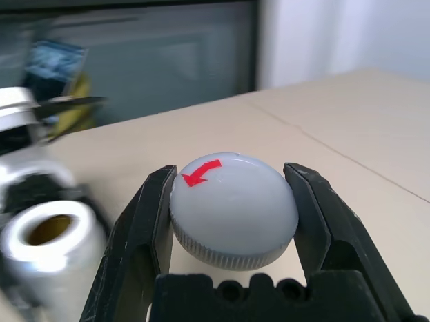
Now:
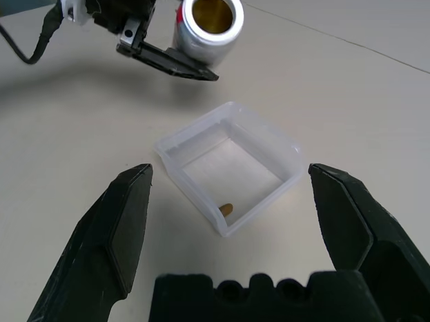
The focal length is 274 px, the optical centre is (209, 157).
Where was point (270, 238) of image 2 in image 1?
out of view
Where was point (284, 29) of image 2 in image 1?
[357, 176]
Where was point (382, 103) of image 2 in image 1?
out of view
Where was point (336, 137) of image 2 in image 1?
out of view
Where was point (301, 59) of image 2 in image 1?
[381, 225]
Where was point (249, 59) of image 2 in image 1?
hidden
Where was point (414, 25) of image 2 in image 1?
out of view
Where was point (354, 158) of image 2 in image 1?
out of view
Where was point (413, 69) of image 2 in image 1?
out of view
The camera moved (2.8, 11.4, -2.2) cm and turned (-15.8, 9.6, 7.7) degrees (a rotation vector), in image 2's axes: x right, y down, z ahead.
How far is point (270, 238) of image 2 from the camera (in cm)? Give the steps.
Same point in image 1: out of view, so can't triangulate
Depth ≈ 23.9 cm
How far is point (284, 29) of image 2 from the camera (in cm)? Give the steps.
Same point in image 1: (357, 176)
Lens distortion: small
Corrected for the turn = (357, 176) rotated by (15.8, -9.6, -7.7) degrees = (301, 85)
Shift in y = 85 - 29 = 56 px
Pixels from centre = 85 - 157 = -72 px
Depth = (focal length * move down - pixels from centre * move ahead) / shift = (274 * 11.4 - (-72) * (-2.2)) / 56 = (3123.6 - 158.4) / 56 = 2965.2 / 56 = 52.9 cm
